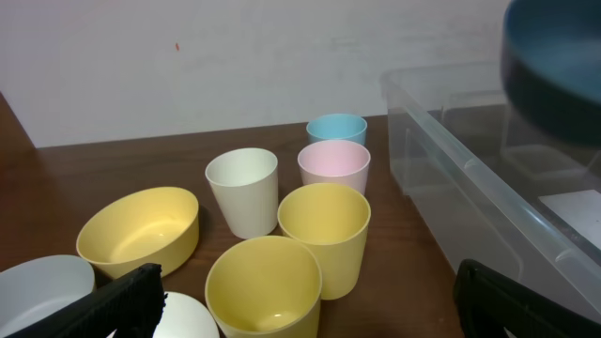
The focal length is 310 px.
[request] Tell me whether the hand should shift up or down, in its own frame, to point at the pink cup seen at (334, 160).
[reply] Down.
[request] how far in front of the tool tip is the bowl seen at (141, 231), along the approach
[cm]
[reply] 22.6cm.
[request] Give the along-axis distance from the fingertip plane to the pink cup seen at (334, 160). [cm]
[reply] 25.4cm.
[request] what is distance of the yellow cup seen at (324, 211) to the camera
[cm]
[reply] 29.4cm.
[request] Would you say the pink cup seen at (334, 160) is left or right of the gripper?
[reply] Right.
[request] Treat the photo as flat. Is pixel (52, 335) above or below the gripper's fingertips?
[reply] Below.
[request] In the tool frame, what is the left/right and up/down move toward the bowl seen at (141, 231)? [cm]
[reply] 19.6cm to the left, then 15.7cm down.
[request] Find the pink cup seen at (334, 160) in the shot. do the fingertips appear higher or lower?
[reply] Lower.
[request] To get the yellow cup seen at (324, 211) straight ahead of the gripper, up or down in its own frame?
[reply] Down.
